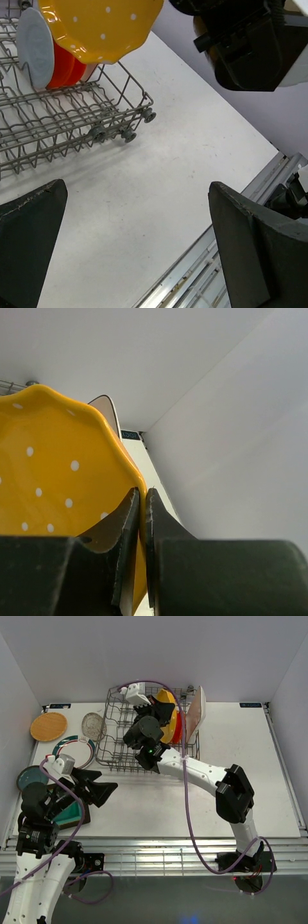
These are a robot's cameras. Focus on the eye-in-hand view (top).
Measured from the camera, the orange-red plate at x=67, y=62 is 500 mm away.
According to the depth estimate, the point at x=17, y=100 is 507 mm from the camera.
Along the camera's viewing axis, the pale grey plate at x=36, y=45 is 499 mm out.
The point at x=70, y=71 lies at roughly 510 mm from the camera.
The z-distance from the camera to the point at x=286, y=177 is 722 mm.
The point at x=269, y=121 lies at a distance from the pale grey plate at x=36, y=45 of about 686 mm.
